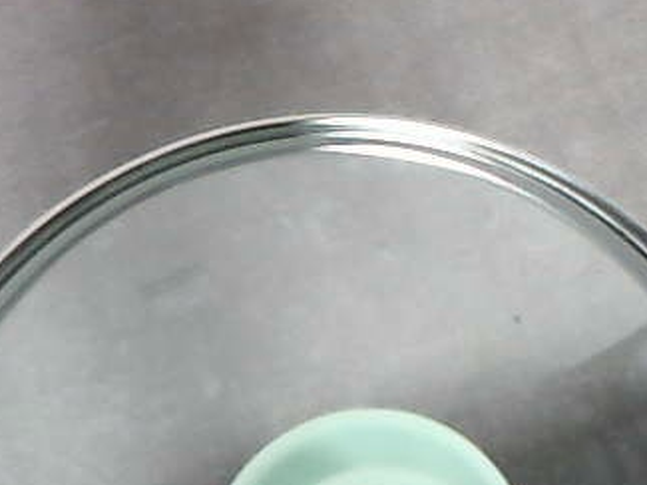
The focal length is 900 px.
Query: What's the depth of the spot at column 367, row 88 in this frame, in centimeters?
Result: 37.8
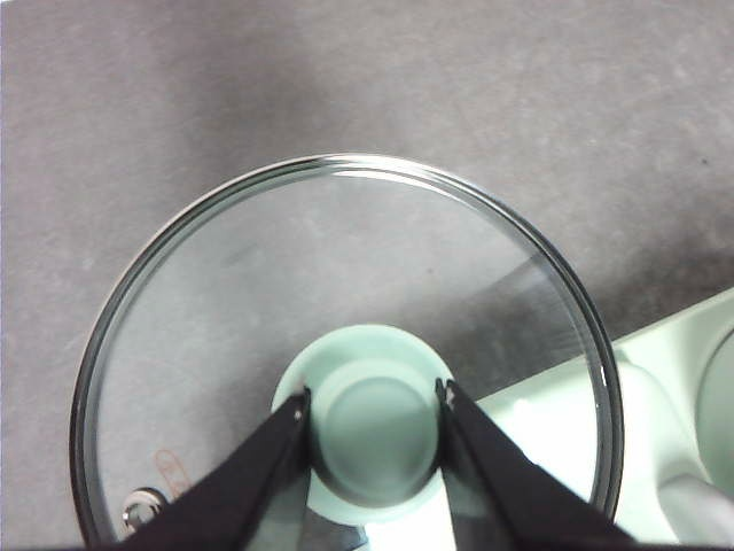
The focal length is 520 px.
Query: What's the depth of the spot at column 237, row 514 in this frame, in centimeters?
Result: 7.4
